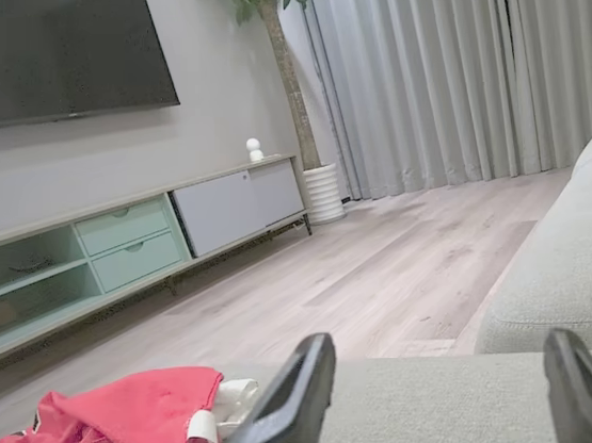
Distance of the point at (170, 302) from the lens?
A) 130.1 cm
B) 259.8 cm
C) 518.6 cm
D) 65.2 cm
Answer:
B
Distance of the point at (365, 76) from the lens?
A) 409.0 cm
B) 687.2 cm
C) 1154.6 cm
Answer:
A
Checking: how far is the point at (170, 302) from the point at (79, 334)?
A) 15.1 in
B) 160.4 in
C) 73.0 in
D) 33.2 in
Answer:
A
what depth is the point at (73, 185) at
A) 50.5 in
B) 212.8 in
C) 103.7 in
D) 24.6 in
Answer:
C
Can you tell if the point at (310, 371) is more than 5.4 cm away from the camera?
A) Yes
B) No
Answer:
A
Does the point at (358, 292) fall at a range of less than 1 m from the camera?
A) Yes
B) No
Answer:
B
